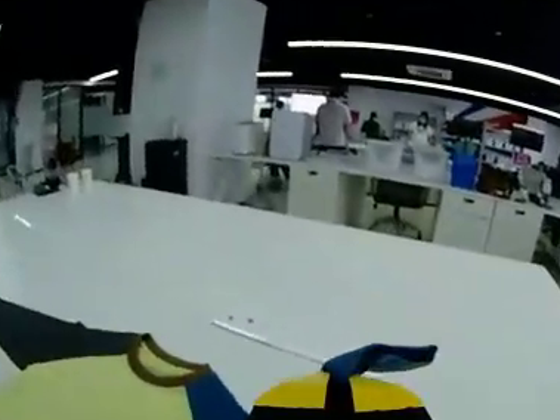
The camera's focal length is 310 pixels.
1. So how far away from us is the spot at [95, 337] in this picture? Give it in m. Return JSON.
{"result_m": 0.42}
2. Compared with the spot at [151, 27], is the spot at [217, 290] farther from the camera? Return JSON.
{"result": false}
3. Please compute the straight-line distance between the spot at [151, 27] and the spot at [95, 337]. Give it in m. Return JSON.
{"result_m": 3.41}
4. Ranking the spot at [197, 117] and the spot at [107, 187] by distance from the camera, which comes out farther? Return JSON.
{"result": "spot at [197, 117]"}
